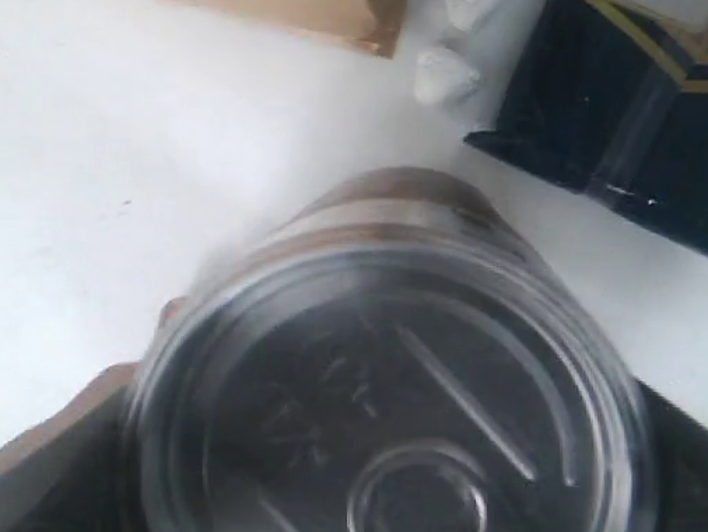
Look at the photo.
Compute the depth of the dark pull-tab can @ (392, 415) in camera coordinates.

0.08 metres

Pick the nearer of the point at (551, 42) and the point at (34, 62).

the point at (551, 42)

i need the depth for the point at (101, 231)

0.25 metres

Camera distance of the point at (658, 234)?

0.23 metres

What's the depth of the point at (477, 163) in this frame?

0.23 metres

